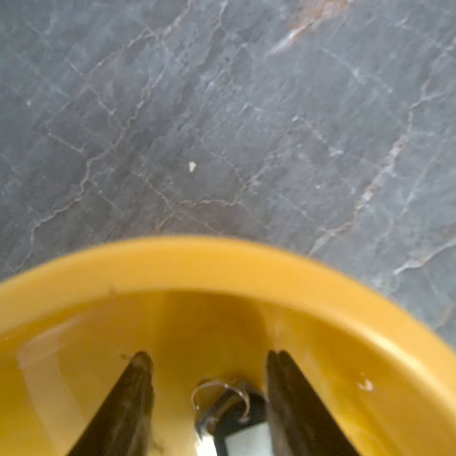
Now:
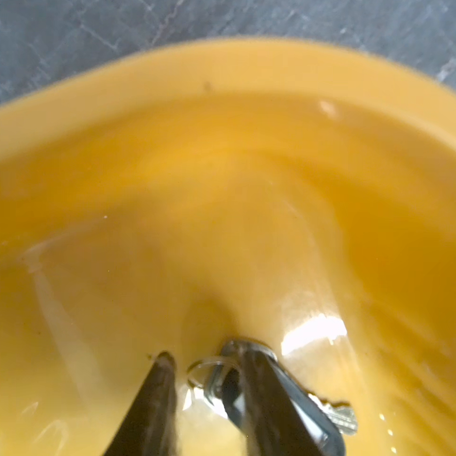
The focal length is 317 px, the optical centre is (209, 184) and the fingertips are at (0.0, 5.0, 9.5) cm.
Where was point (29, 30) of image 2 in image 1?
[0, 142]
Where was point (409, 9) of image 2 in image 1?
[356, 94]
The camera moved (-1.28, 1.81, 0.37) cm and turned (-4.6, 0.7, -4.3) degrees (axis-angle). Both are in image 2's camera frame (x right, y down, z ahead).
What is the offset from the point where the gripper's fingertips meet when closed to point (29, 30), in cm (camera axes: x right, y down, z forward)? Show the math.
In image 1: (0, 142)
Lens distortion: small, but non-square pixels can throw off triangulation
Depth by eye ≈ 9.8 cm
Right of the camera ≈ -5.6 cm
Down from the camera ≈ -4.5 cm
Offset = (right, down, depth) − fingertips = (-5.6, -4.5, 9.8) − (0.0, 5.0, 9.5) = (-5.6, -9.5, 0.3) cm
If I closed now, would that point be between the fingertips? no
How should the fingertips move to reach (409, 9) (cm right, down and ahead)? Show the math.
In image 1: (356, 94)
Lens distortion: small, but non-square pixels can throw off triangulation
Depth by eye ≈ 9.7 cm
Right of the camera ≈ 6.1 cm
Down from the camera ≈ -5.0 cm
Offset = (right, down, depth) − fingertips = (6.1, -5.0, 9.7) − (0.0, 5.0, 9.5) = (6.1, -10.0, 0.2) cm
If I closed now, would that point be between the fingertips? no
